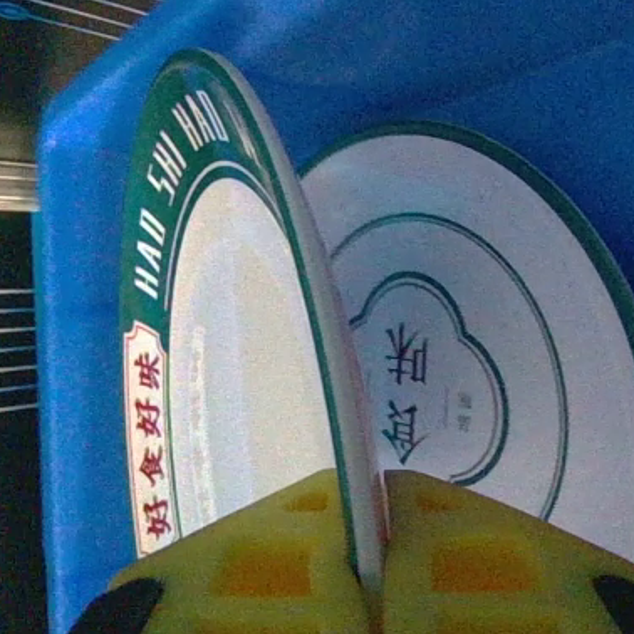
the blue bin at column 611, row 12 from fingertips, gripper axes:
right by 5.5 cm, then up by 5.7 cm, then forward by 9.2 cm
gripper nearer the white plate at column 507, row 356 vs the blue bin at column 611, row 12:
the white plate
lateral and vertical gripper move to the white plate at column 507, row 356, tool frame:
right by 3.7 cm, then down by 3.0 cm
